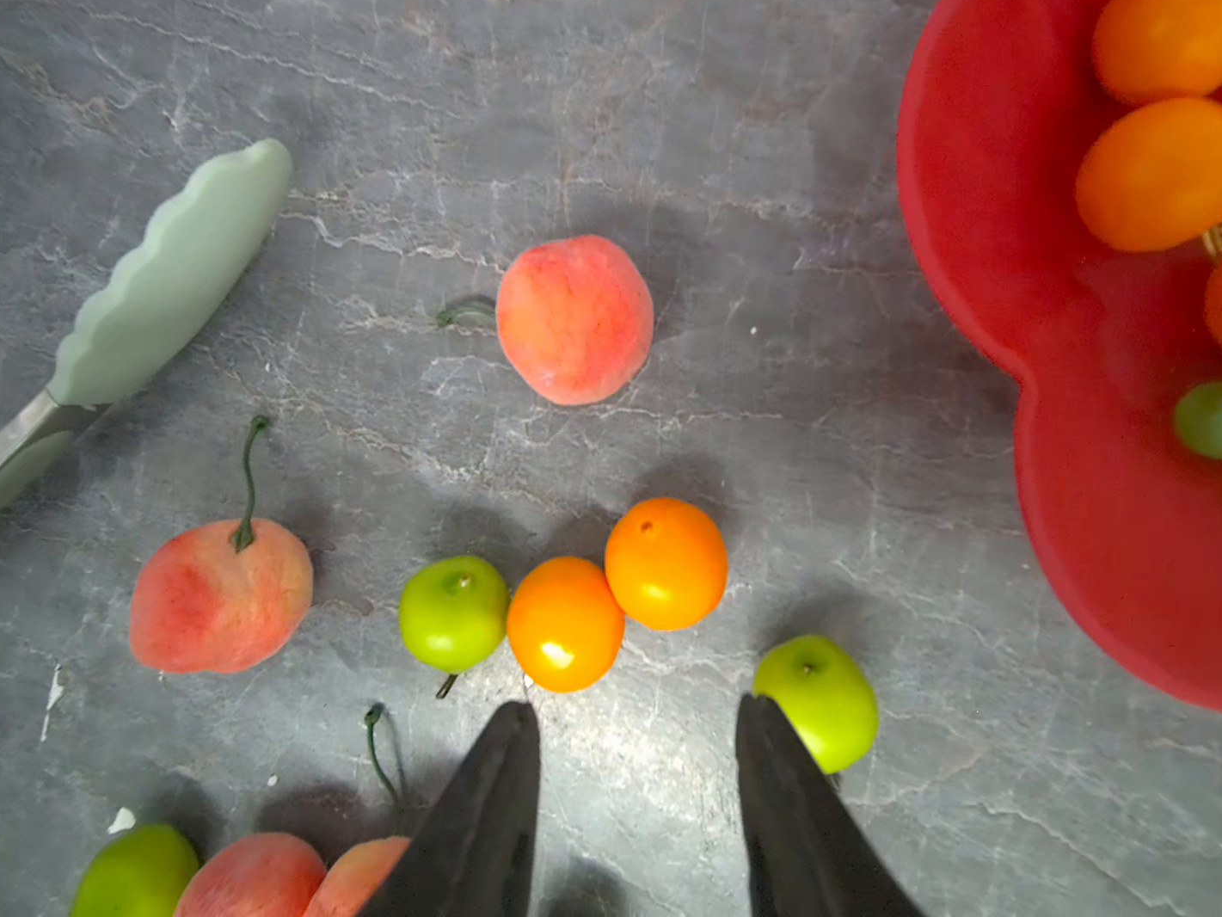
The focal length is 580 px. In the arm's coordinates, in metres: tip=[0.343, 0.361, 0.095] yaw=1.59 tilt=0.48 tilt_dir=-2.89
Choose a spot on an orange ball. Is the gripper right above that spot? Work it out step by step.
Orange ball: at (666, 549)
Where the gripper would land: (654, 608)
Gap right in the picture ≈ 0.003 m
Gap up in the picture ≈ 0.015 m
Picture right, in the arm's axes = (cos(yaw), sin(yaw)) = (cos(1.59), sin(1.59)) = (-0.019, 1.000)
Picture up, in the arm's axes = (-sin(yaw), cos(yaw)) = (-1.000, -0.019)
Move = gap right × picture right + gap up × picture up = 0.003 × (-0.019, 1.000) + 0.015 × (-1.000, -0.019) = (-0.015, 0.003) m
Target = tip + move = (0.343, 0.361) + (-0.015, 0.003) = (0.328, 0.364) m
Distance to move = √((-0.015)² + 0.003²) = 0.015 m
Lined up (within 0.02 m)? 0.015 < 0.02, so yes
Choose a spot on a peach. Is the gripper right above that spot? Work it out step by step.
Peach: at (575, 302)
Where the gripper would land: (654, 608)
Gap right in the picture ≈ -0.017 m
Gap up in the picture ≈ 0.072 m
Picture right, in the arm's axes = (cos(yaw), sin(yaw)) = (cos(1.59), sin(1.59)) = (-0.019, 1.000)
Picture up, in the arm's axes = (-sin(yaw), cos(yaw)) = (-1.000, -0.019)
Move = gap right × picture right + gap up × picture up = -0.017 × (-0.019, 1.000) + 0.072 × (-1.000, -0.019) = (-0.072, -0.018) m
Target = tip + move = (0.343, 0.361) + (-0.072, -0.018) = (0.271, 0.343) m
Distance to move = √((-0.072)² + (-0.018)²) = 0.074 m
Lined up (within 0.02 m)? 0.074 ≥ 0.02, so no
